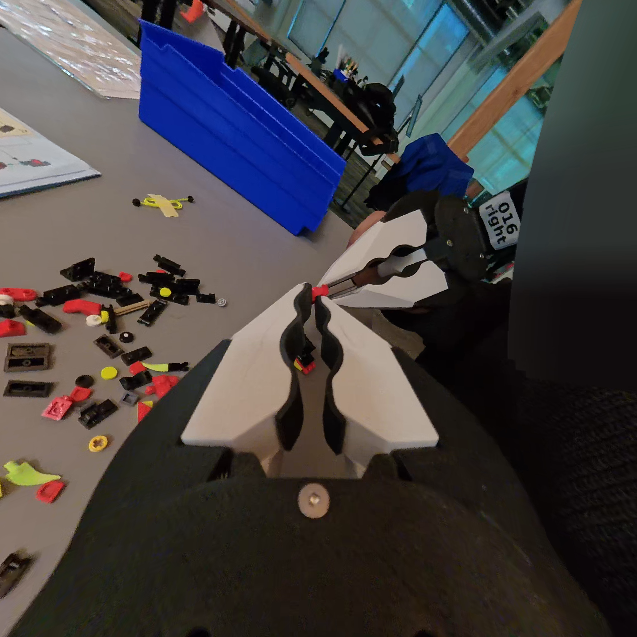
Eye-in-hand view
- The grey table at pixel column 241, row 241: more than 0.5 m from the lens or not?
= Nope.
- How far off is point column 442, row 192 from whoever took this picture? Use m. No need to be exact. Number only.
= 2.23
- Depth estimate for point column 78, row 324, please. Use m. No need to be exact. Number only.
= 0.17
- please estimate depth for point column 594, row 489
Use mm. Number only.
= 131
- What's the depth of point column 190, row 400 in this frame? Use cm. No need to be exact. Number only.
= 7
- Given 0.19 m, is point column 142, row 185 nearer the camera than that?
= Nope.
